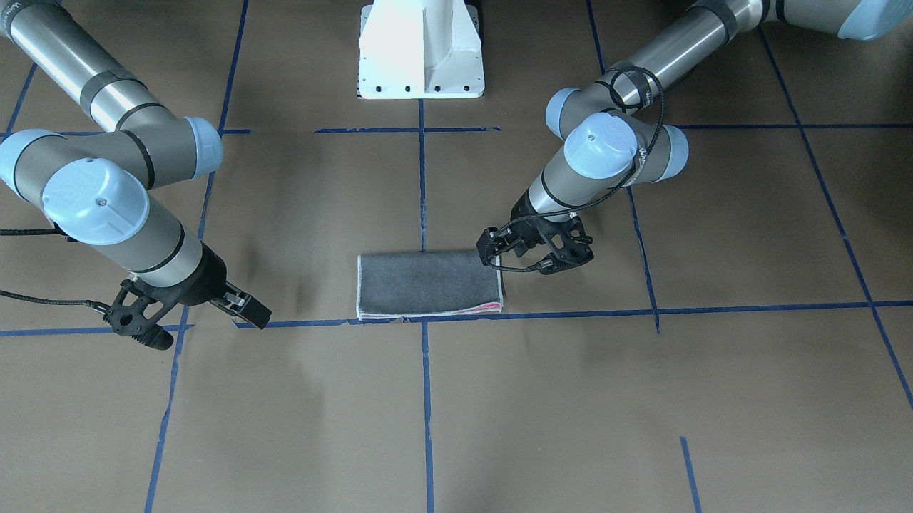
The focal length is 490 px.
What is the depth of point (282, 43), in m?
1.072
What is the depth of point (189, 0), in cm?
111.9
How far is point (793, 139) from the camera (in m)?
1.032
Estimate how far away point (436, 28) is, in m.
0.952
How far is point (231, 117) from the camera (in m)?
0.985
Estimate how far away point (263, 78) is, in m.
1.029
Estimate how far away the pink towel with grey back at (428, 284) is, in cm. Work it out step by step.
Real size ≈ 25.0 cm
Edge pixels: (356, 287), (501, 281)
Size in the image = √((501 − 356)² + (287 − 281)²) = 145 px
Depth = focal length × real size / size in the image = 490 × 25.0 / 145 = 84.5 cm
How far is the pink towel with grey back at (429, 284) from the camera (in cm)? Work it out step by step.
Real size ≈ 11.4 cm
Edge pixels: (428, 252), (430, 316)
Size in the image = √((430 − 428)² + (316 − 252)²) = 64 px
Depth = focal length × real size / size in the image = 490 × 11.4 / 64 = 87.3 cm
